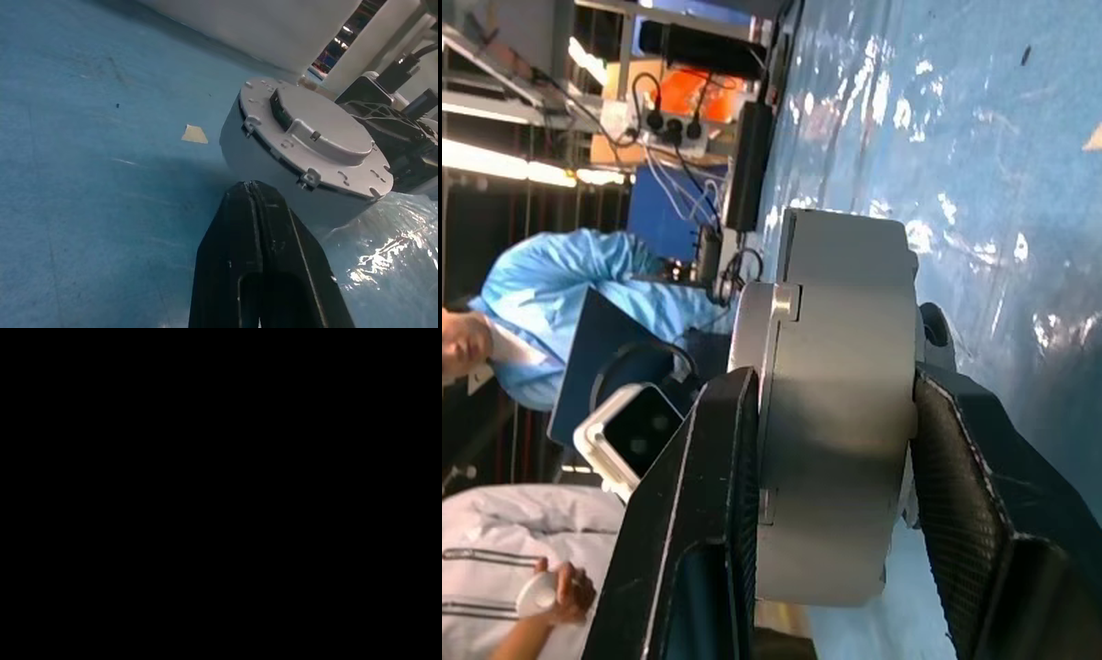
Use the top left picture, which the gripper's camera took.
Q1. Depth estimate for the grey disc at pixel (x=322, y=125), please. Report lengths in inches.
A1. 4.8

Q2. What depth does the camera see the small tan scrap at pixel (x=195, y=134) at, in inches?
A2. 9.5

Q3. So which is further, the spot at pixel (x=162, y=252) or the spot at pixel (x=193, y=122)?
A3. spot at pixel (x=193, y=122)

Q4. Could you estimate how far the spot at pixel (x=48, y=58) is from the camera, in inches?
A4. 8.5

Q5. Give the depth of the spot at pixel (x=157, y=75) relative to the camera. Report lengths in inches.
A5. 12.0

